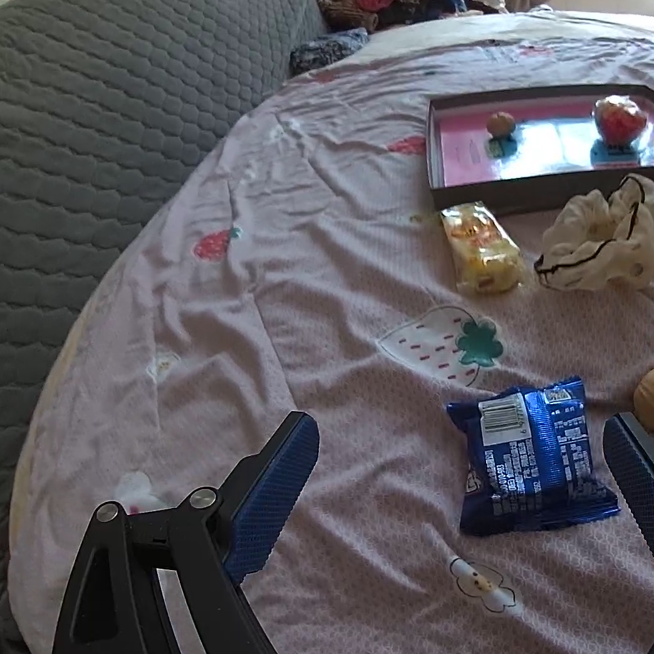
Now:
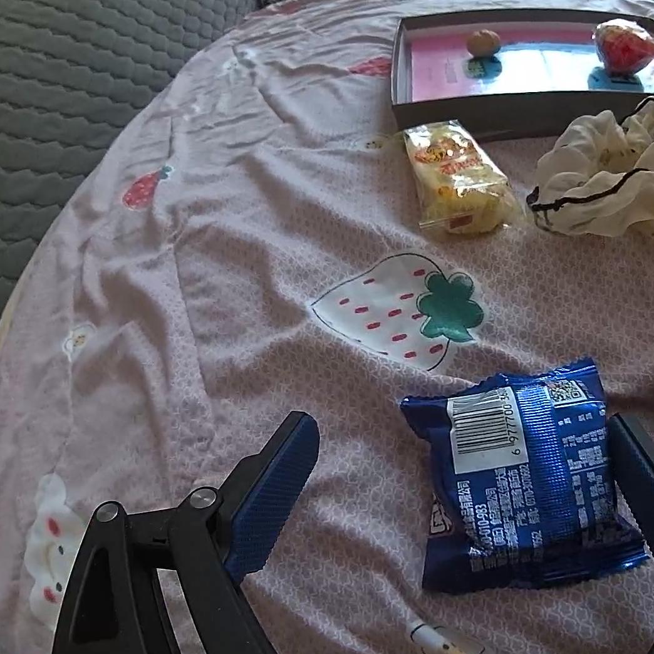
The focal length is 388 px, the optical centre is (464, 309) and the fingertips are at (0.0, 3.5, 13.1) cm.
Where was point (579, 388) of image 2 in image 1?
[566, 392]
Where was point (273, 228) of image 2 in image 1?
[341, 285]
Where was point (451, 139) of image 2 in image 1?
[477, 218]
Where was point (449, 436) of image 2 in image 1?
[479, 422]
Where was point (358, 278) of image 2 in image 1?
[411, 324]
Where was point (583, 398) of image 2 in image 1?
[569, 398]
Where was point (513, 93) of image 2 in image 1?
[523, 177]
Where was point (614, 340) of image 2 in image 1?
[597, 363]
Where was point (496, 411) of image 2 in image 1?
[510, 406]
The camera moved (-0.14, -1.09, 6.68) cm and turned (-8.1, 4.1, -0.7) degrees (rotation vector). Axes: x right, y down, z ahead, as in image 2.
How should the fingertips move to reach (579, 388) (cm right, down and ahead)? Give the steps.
Same point in image 1: (566, 392)
Lens distortion: small
Without the rotation = (566, 392) rotated by (8.1, -4.1, 0.7) degrees = (534, 336)
Disparity in y = 336 - 388 = -52 px
Pixels from centre = 336 - 309 = 27 px
Depth = (focal length · move down - pixels from centre · move ahead) / disparity = (388 · (-1.09) - 27 · 6.68) / (-52) = (-422.92 - 180.36) / (-52) = -603.28 / (-52) = 11.6 cm
Right of the camera ≈ 3.6 cm
Down from the camera ≈ 2.5 cm
From the fingertips = (right, down, depth) - fingertips = (3.6, 2.5, 11.6) - (0.0, 3.5, 13.1) = (3.6, -1.0, -1.5) cm
Would the fingertips close on that exact spot? maybe
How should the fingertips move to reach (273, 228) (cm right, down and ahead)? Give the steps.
Same point in image 1: (341, 285)
Lens distortion: too large to triangulate
Estimated depth ≈ 19.7 cm
Right of the camera ≈ -10.8 cm
Down from the camera ≈ -4.6 cm
From the fingertips = (right, down, depth) - fingertips = (-10.8, -4.6, 19.7) - (0.0, 3.5, 13.1) = (-10.8, -8.1, 6.6) cm
Would the fingertips close on that exact spot? no
